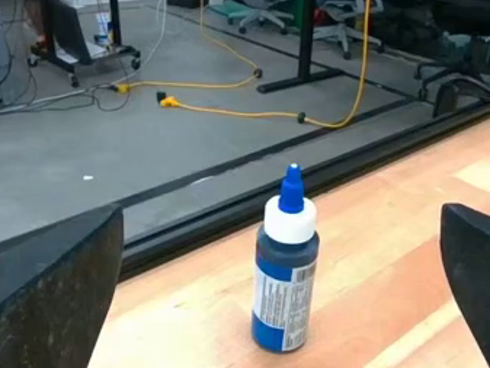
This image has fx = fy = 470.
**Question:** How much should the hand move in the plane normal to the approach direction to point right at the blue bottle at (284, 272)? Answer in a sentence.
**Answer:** Move the gripper 0.5 inches to the right and 3.6 inches down.

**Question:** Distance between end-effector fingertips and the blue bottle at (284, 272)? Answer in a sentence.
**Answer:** Measured from the fingertips, the blue bottle at (284, 272) is 5.8 inches away.

